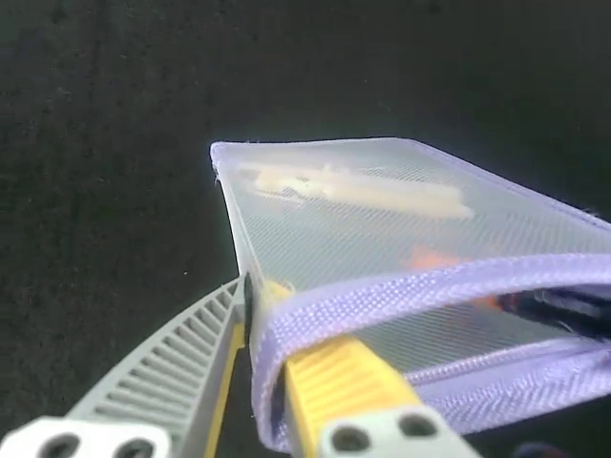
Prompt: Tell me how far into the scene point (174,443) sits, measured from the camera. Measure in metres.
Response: Depth: 0.073 metres.

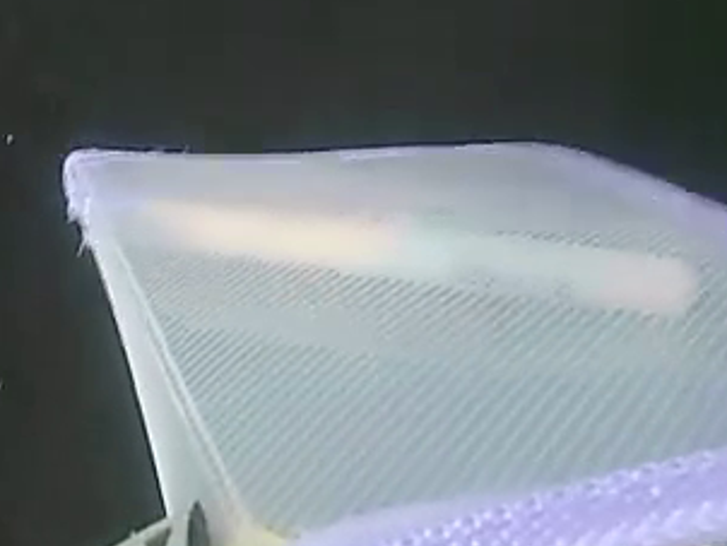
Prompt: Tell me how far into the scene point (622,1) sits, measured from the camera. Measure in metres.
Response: Depth: 0.317 metres.

